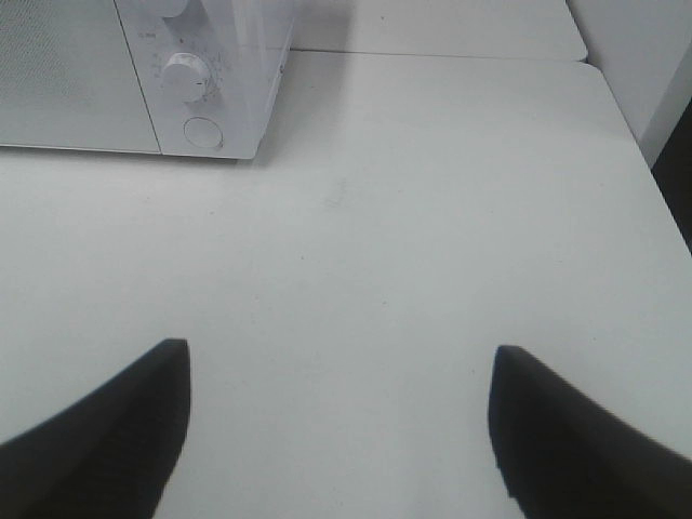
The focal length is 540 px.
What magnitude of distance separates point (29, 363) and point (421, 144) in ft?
1.32

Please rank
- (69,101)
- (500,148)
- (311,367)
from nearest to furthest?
1. (311,367)
2. (69,101)
3. (500,148)

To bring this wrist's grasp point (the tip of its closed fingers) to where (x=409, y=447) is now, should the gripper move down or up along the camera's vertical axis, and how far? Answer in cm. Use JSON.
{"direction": "down", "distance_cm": 10.6}

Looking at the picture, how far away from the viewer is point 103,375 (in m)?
0.39

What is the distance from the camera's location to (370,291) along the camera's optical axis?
44.2cm

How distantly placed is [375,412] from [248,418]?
87 mm

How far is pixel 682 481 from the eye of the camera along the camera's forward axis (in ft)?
0.24

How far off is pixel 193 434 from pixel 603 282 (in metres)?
0.34

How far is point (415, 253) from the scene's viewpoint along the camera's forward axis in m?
0.47

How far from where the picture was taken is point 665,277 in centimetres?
45.7

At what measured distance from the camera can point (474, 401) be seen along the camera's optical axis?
14.95 inches

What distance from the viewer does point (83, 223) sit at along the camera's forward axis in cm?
49.1

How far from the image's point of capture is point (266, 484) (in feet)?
1.12

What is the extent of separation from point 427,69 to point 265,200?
0.964 feet

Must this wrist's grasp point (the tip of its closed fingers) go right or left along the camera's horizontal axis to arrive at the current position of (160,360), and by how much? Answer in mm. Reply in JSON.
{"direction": "left", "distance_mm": 34}

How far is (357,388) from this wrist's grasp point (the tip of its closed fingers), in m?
0.28

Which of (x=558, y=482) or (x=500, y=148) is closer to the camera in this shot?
(x=558, y=482)

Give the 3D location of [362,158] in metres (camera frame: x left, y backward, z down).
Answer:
(-0.017, -0.554, -0.083)

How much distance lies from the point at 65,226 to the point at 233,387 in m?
0.23

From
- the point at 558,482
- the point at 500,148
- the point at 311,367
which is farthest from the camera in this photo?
the point at 500,148

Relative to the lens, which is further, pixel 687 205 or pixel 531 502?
pixel 687 205

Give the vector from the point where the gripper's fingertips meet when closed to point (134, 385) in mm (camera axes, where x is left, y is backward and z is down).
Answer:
(35, 31, -7)

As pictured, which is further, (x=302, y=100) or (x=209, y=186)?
(x=302, y=100)

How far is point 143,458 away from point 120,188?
1.567 feet

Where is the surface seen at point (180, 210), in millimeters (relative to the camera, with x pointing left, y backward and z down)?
(154, -503, -26)

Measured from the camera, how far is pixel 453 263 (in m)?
0.46

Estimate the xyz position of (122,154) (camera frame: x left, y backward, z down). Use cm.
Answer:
(22.8, -55.4, -8.6)
